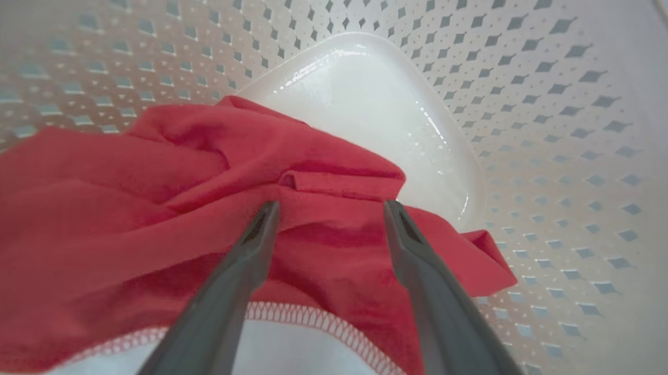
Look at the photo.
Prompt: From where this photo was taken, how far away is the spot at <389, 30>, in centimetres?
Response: About 16.4 cm.

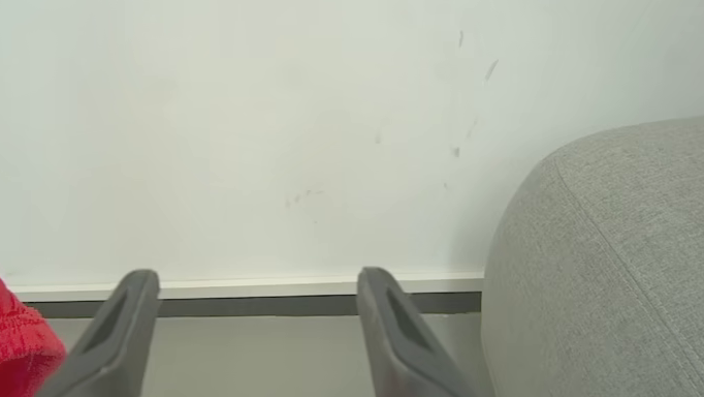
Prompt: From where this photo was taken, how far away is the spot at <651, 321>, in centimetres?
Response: About 29.2 cm.

